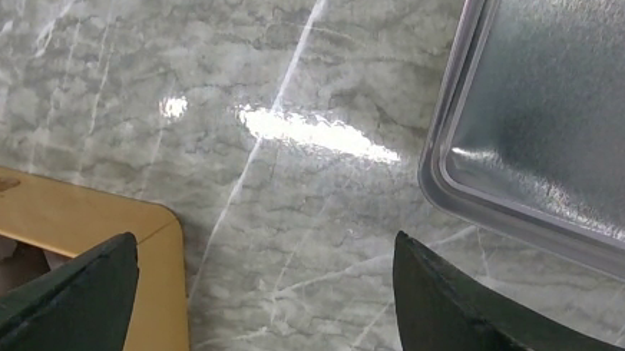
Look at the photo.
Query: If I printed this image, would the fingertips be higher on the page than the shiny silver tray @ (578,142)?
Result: nope
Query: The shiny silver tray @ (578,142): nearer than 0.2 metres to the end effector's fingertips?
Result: yep
